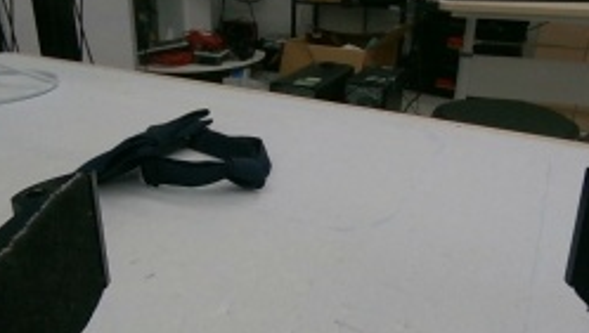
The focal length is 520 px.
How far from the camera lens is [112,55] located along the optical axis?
2437 mm

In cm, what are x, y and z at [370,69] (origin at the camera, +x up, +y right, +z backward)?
(37.6, 29.2, -200.5)

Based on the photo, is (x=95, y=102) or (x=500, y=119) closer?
(x=95, y=102)

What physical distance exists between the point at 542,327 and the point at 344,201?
12.3 centimetres

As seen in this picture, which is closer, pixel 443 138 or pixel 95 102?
pixel 443 138

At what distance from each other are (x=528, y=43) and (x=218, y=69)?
1.65 m

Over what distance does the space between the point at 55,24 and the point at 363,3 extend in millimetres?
2068

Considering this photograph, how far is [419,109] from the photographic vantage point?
2621 mm

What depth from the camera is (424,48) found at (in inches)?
109.47

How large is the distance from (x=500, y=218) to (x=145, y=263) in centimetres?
18.5

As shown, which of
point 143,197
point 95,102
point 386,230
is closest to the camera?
point 386,230

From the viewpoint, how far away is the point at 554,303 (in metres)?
0.21

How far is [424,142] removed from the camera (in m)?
0.38

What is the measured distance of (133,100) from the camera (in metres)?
0.48

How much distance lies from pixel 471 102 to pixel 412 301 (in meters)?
1.16

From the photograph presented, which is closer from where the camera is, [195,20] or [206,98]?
[206,98]

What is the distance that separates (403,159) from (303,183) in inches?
3.13

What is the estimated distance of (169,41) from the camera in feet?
10.32

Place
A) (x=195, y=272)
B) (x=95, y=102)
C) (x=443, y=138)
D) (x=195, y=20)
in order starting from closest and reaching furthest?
(x=195, y=272)
(x=443, y=138)
(x=95, y=102)
(x=195, y=20)

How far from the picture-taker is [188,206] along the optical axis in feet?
0.93

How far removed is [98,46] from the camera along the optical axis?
2.36 m

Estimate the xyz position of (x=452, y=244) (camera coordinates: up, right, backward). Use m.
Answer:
(-0.038, 0.078, -0.254)

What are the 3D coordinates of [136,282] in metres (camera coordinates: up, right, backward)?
(-0.050, -0.068, -0.220)
